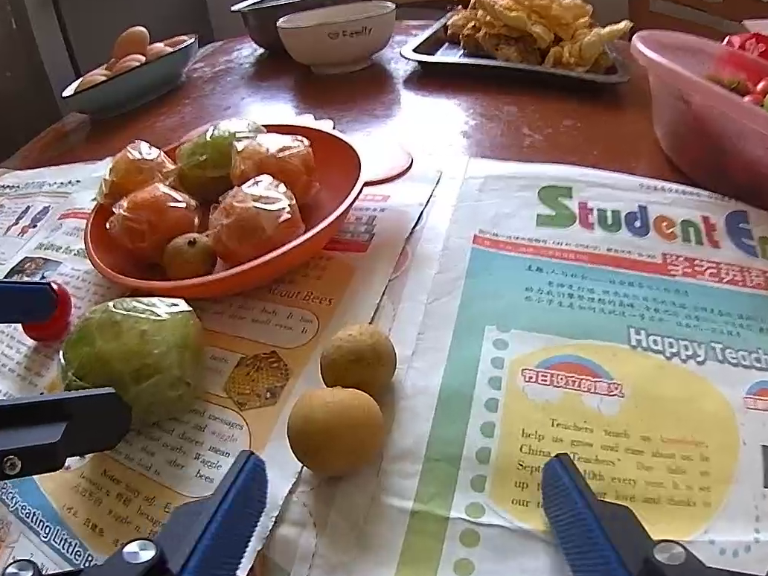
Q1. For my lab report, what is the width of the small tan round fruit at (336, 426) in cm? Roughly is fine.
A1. 3

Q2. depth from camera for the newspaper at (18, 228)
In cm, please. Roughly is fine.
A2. 26

